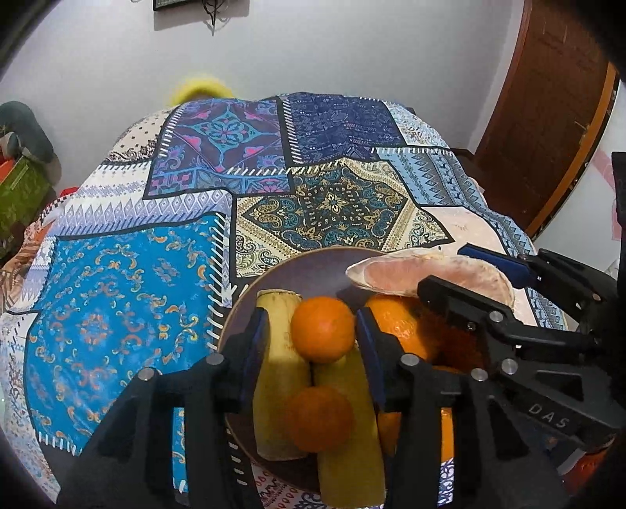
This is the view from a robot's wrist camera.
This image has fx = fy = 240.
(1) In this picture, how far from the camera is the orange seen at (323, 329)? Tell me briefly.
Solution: Maybe 113 millimetres.
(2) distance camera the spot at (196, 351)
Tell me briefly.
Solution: I'd say 144 millimetres.
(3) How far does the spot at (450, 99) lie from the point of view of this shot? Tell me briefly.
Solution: 1247 millimetres.
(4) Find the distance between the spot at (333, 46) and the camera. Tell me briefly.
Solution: About 843 millimetres from the camera.
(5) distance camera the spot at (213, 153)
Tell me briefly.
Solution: 296 millimetres or so.
